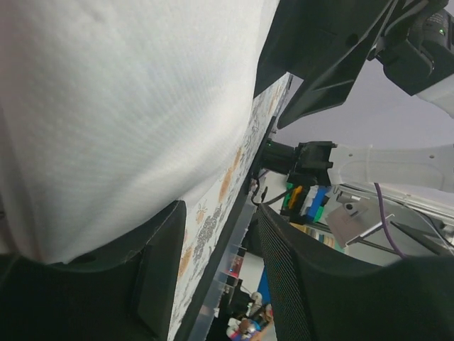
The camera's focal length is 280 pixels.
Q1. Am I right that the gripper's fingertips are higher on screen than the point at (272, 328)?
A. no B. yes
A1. B

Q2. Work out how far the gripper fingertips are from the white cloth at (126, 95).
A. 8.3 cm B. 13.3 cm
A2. A

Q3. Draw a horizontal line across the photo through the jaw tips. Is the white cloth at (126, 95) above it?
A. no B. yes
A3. B

